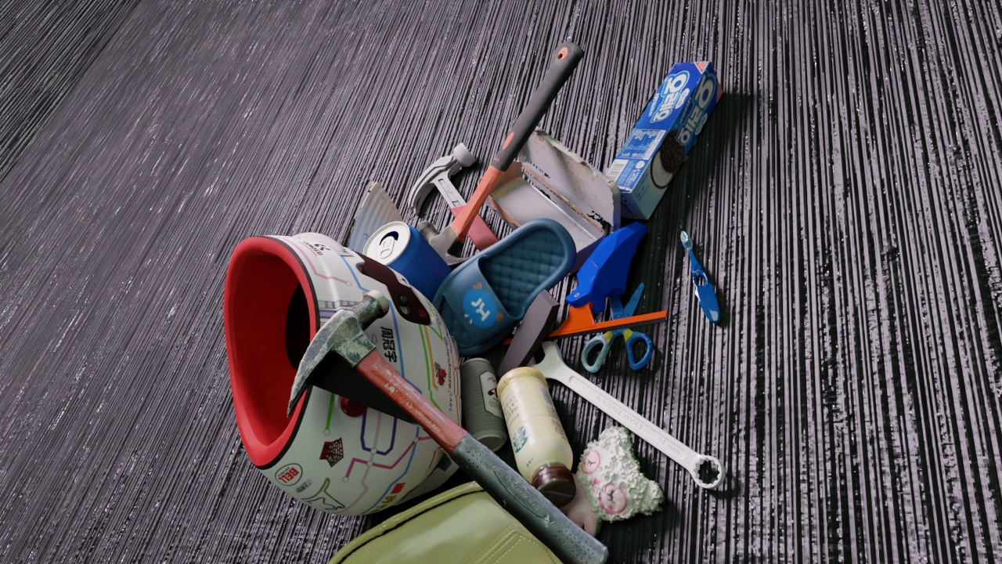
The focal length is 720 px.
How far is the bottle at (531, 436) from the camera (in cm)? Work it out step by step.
Edge pixels: (519, 367), (557, 507)
Actual span: about 14.8 cm
Apparent span = sqrt((557 - 519)^2 + (507 - 367)^2) = 145 px
Distance from the camera = focal length * actual span / apparent span = 720 * 14.8 / 145 = 73.5 cm
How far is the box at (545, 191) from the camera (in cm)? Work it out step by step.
Edge pixels: (519, 153), (617, 228)
Actual span: about 15.9 cm
Apparent span = sqrt((617 - 519)^2 + (228 - 153)^2) = 123 px
Distance from the camera = focal length * actual span / apparent span = 720 * 15.9 / 123 = 93.1 cm
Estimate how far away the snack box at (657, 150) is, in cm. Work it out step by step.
Edge pixels: (711, 62), (621, 211)
Actual span: about 22.2 cm
Apparent span = sqrt((711 - 621)^2 + (211 - 62)^2) = 174 px
Distance from the camera = focal length * actual span / apparent span = 720 * 22.2 / 174 = 91.9 cm
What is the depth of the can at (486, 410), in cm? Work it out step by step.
Edge pixels: (475, 357), (492, 451)
Actual span: about 10.8 cm
Apparent span = sqrt((492 - 475)^2 + (451 - 357)^2) = 96 px
Distance from the camera = focal length * actual span / apparent span = 720 * 10.8 / 96 = 81.0 cm
